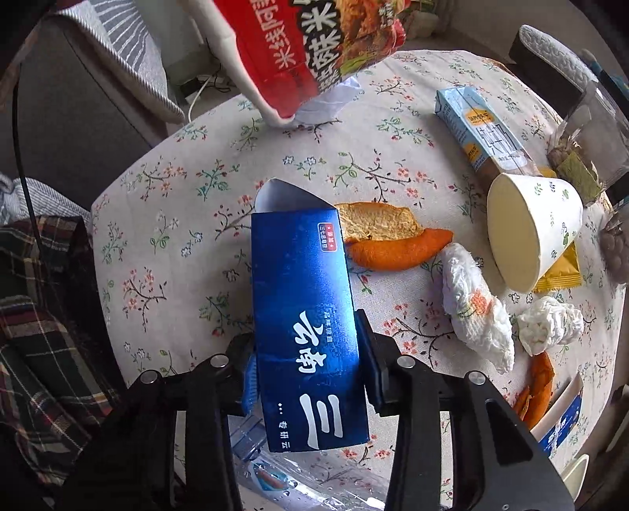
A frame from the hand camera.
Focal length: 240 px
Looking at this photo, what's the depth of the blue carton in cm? roughly 9 centimeters
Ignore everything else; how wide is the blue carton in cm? roughly 4 centimeters
